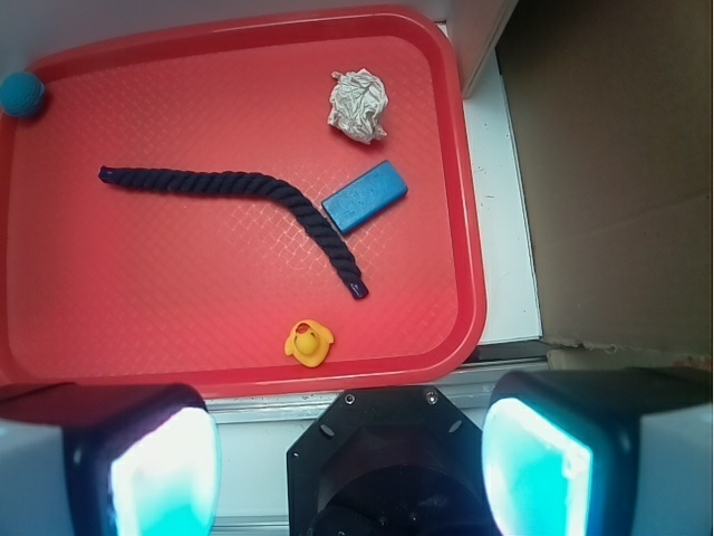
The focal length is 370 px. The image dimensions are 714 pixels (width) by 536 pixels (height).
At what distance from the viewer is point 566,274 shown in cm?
24.7

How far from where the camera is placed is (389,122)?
295 mm

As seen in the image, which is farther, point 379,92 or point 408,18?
point 408,18

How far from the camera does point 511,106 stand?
292 millimetres

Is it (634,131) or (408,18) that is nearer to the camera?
(634,131)

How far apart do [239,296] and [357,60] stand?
216 mm

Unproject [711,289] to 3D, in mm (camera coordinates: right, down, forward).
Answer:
(161, 7, 142)

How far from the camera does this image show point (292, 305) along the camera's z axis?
0.937ft

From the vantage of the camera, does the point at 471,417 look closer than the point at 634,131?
No

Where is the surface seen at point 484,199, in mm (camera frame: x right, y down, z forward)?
(117, -59, 293)

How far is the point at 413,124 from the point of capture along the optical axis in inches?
11.58

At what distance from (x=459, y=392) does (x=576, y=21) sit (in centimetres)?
25.7

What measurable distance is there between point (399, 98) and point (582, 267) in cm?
18.8

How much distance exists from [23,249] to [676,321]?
459mm

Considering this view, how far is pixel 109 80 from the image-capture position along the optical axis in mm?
308

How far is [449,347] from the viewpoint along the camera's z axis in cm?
27.3

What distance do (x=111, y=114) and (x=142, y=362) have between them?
0.213 meters

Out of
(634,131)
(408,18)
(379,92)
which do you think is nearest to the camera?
(634,131)

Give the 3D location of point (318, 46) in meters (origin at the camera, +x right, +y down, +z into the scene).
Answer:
(-0.018, -0.191, 0.303)

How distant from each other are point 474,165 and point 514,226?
0.058 m

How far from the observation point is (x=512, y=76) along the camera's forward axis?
0.283m

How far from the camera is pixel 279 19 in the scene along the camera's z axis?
292 millimetres

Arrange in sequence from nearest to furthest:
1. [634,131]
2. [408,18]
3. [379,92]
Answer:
[634,131], [379,92], [408,18]
